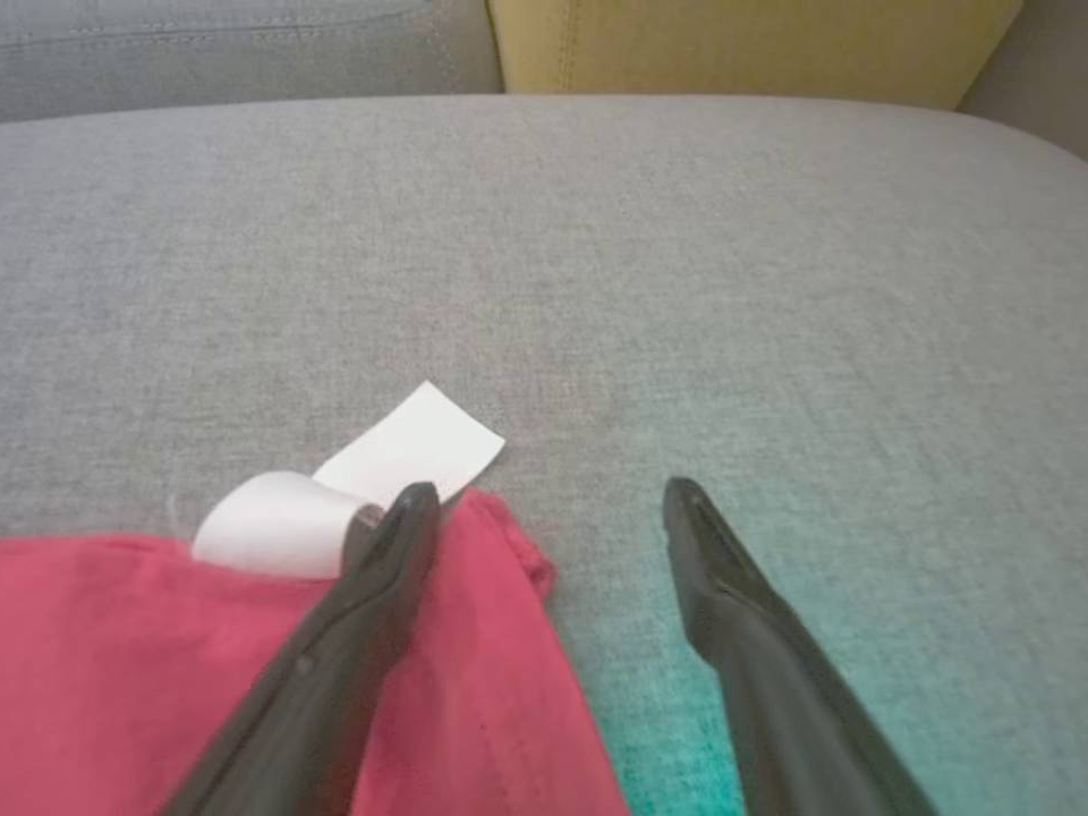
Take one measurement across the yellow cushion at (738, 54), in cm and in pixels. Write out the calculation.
Actual span: about 30.9 cm
Edges: (500, 54), (988, 54)
Span in the image = 988 - 500 = 488 px
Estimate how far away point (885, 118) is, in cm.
24.5
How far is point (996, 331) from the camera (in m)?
0.16
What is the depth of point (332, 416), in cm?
12.5
